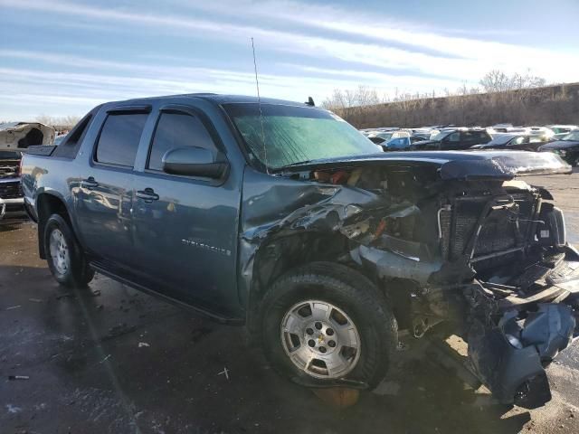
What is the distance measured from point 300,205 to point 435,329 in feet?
3.81

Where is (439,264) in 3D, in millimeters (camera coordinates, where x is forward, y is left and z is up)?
(2514, -840, -267)

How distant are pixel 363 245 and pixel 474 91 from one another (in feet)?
264

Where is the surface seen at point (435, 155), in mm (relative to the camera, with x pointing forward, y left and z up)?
(2615, -853, 357)

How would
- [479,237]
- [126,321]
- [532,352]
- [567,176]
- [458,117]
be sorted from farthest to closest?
[458,117]
[567,176]
[126,321]
[479,237]
[532,352]

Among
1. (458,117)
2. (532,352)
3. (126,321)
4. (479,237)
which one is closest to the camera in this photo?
(532,352)

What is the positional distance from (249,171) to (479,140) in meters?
21.0

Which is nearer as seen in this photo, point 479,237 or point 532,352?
point 532,352

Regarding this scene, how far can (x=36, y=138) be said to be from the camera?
9.49m

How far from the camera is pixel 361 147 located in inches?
157

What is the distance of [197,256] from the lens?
3.20 metres

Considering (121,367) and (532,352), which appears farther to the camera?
(121,367)

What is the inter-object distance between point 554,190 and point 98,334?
1264 cm

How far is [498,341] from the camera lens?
2.34 meters

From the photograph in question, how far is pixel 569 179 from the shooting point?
1552 cm

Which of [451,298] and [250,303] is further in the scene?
[250,303]

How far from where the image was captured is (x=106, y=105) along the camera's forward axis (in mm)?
4426

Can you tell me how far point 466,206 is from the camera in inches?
109

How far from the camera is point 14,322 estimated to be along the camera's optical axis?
4148 millimetres

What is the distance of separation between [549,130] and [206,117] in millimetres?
28438

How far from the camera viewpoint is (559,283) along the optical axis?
282 cm

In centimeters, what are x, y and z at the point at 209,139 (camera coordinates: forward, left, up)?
(325, 58, 56)

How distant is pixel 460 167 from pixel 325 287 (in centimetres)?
100
